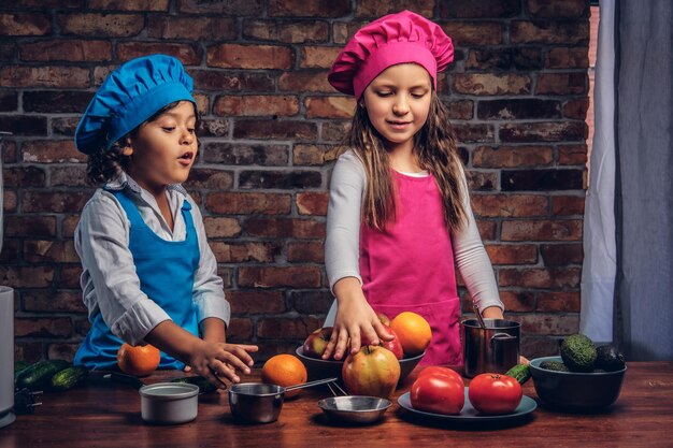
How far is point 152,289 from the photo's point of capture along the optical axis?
193 centimetres

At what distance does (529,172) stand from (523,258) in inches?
11.7

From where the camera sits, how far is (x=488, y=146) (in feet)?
8.63

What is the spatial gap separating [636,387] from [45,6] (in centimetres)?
212

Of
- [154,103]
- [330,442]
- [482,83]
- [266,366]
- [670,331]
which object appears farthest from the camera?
[482,83]

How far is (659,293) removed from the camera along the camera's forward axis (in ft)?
7.42

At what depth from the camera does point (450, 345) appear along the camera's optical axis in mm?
2070

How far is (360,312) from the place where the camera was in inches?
60.9

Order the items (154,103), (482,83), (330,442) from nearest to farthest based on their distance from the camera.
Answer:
(330,442)
(154,103)
(482,83)

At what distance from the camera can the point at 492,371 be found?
4.85 feet

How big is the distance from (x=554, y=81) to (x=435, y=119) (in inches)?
28.8

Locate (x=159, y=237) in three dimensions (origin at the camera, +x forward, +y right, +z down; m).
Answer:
(1.94, -0.45, 0.04)

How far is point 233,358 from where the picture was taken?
1.37 m

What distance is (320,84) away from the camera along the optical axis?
2.58m

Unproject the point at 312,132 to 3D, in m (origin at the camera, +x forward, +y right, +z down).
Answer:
(2.59, -0.08, -0.31)

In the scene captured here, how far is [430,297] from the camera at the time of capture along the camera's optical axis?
2.08 meters

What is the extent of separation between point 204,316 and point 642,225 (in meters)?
1.34

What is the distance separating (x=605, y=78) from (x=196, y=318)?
5.03ft

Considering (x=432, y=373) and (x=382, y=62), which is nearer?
(x=432, y=373)

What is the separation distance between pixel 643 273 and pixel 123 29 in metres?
1.83

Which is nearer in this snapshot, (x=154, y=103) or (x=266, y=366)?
(x=266, y=366)

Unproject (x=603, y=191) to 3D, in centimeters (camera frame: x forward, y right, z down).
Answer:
(255, 89, -11)

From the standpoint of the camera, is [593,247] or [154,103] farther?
[593,247]
